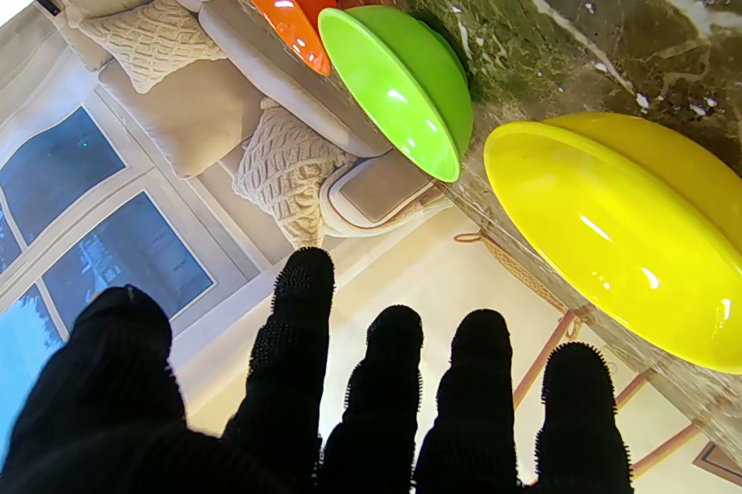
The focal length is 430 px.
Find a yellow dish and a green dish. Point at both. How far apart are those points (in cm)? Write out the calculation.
Yellow dish: at (630, 207), depth ~ 21.6 cm
Green dish: at (394, 61), depth ~ 24.2 cm
Offset in the image plane ~ 14.5 cm
Depth offset = 24.2 - 21.6 = 2.6 cm
Distance = sqrt(offset in the image plane**2 + depth offset**2) = sqrt(14.5**2 + 2.6**2) = 14.7 cm
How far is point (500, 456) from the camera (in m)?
0.09
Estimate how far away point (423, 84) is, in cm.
24.8
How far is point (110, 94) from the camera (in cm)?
78.2
